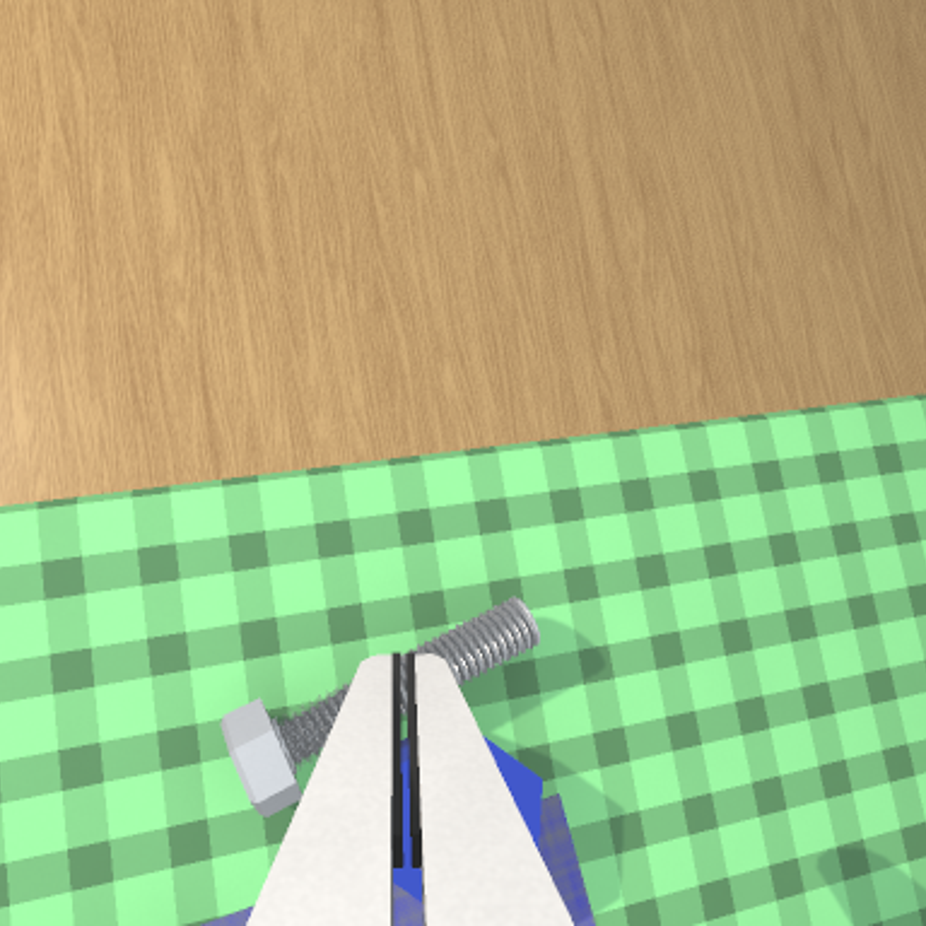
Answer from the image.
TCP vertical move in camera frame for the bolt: down
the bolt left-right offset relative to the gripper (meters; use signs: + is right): -0.019
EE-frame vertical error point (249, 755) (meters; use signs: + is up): -0.049
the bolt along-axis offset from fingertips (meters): 0.039
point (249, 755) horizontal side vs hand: left
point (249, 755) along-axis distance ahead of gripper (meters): 0.032
